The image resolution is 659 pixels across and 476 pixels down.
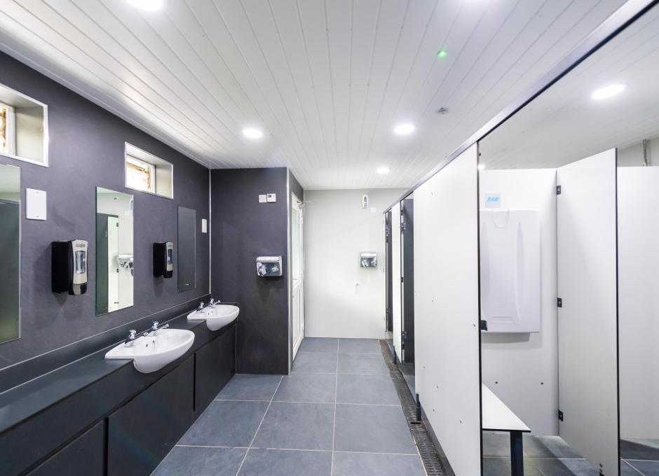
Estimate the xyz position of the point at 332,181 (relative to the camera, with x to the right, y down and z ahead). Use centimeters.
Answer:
(5, -93, 399)

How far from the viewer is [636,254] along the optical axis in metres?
1.71

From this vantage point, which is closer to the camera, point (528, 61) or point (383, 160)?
point (528, 61)

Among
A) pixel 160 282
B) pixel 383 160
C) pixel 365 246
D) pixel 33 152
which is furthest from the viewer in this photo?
pixel 365 246

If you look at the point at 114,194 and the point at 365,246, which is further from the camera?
the point at 365,246

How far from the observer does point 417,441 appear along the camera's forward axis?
6.85 feet

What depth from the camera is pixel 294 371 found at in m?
3.26

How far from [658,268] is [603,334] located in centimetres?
72

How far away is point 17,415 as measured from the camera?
3.51 ft

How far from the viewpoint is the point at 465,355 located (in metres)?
1.39

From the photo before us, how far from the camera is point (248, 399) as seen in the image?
2.68 m

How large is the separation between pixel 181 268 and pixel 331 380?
2.23m

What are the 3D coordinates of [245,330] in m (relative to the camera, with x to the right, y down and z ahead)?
(-1.12, 1.23, 3.21)

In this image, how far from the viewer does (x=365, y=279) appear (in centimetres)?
450

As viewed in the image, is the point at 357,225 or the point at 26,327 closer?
the point at 26,327

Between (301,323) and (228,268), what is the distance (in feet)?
5.83

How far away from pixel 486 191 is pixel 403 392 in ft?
7.71

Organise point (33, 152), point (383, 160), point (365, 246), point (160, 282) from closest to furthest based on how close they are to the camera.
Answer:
point (33, 152) → point (160, 282) → point (383, 160) → point (365, 246)

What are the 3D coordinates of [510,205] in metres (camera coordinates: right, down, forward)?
(1.47, -0.27, 1.98)

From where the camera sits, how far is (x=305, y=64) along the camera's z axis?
1346mm

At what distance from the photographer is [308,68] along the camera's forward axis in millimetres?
1376

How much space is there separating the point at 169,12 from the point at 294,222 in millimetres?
3077

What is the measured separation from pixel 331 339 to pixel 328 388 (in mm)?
1581
